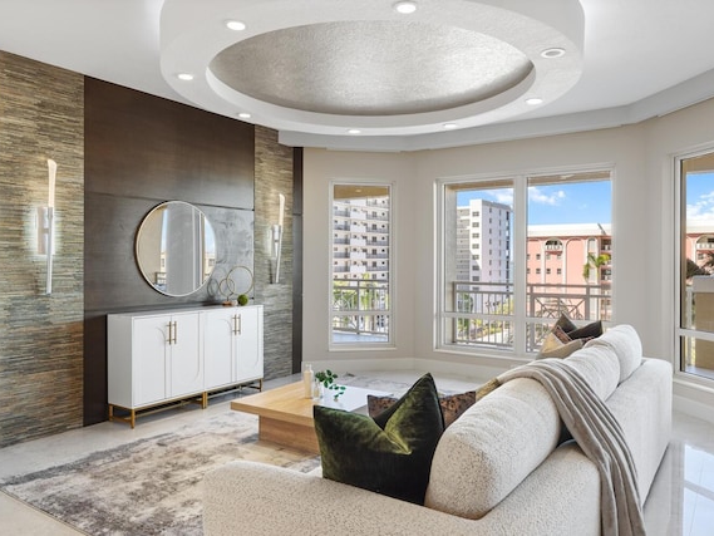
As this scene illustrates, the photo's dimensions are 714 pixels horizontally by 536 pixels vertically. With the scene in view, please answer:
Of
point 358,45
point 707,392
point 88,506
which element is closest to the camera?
point 88,506

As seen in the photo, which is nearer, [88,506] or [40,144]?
[88,506]

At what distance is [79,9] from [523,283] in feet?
15.6

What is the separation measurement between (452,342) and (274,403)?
3.29 meters

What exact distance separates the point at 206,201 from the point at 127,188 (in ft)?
2.73

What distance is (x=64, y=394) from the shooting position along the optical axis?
4.22m

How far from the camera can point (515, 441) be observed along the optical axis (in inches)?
62.2

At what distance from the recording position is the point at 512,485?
1519 mm

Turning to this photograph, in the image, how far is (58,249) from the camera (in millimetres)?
4172

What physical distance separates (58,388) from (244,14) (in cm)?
311

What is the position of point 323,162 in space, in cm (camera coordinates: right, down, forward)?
(-40, -123, 648)

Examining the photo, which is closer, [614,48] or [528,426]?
[528,426]

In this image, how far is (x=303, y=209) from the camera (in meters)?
6.45

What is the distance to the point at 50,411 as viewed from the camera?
4.13 meters

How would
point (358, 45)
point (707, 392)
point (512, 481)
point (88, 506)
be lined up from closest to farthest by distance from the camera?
point (512, 481) → point (88, 506) → point (358, 45) → point (707, 392)

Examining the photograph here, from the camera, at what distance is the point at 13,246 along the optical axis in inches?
153

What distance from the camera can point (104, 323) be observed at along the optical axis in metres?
4.50

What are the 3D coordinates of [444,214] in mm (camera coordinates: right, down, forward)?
(1043, -641, 6570)

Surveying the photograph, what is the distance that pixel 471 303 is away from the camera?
6.44 meters

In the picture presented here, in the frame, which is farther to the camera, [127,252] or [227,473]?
[127,252]

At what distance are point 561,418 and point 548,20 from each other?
6.68 feet

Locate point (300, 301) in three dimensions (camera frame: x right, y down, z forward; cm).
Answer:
(-66, 39, 644)

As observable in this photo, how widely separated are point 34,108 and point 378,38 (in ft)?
8.41
